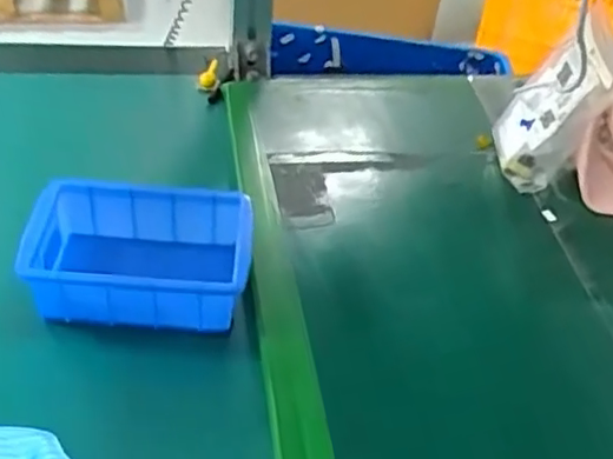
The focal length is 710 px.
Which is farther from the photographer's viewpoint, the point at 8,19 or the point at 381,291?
the point at 8,19

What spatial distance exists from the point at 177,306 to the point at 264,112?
26.1 cm

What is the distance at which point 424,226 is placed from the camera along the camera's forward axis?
0.61m

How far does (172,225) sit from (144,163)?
0.25 meters

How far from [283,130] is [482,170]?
18.3 centimetres

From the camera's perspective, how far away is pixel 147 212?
0.51 metres

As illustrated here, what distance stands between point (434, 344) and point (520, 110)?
0.717 ft

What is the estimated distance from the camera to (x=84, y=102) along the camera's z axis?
70.9 cm

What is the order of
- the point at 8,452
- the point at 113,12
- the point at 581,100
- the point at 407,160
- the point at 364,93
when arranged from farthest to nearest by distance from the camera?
1. the point at 113,12
2. the point at 364,93
3. the point at 407,160
4. the point at 581,100
5. the point at 8,452

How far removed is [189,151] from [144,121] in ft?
0.17

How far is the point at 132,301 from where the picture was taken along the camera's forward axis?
453mm

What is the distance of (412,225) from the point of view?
613 mm

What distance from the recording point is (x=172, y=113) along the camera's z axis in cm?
69.3

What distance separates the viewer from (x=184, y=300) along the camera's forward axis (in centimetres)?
45.0

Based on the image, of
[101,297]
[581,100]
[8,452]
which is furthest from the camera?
[581,100]

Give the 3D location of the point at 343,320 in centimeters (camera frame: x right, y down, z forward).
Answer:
(2.8, 6.9, 53.7)

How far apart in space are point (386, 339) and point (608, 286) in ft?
0.55

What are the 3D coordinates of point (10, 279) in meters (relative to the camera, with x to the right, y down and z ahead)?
(-0.373, 0.063, 0.878)

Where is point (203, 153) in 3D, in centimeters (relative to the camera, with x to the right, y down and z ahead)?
(-10.5, -7.7, 71.6)

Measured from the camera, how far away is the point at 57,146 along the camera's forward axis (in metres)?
0.76

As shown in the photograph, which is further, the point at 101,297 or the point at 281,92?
the point at 281,92

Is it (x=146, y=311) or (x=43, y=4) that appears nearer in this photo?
(x=146, y=311)

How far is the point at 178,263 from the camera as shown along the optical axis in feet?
1.78
